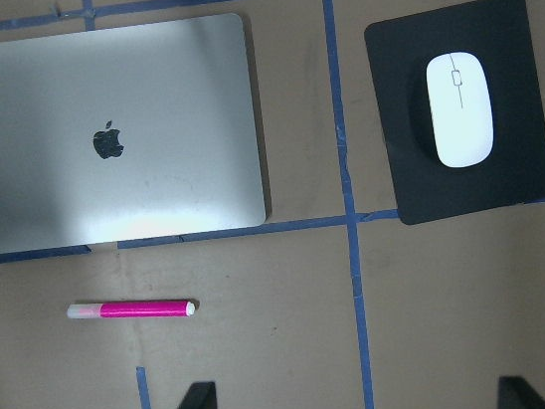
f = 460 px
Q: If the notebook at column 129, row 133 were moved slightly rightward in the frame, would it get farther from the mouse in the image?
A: no
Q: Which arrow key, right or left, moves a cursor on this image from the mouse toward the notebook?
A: left
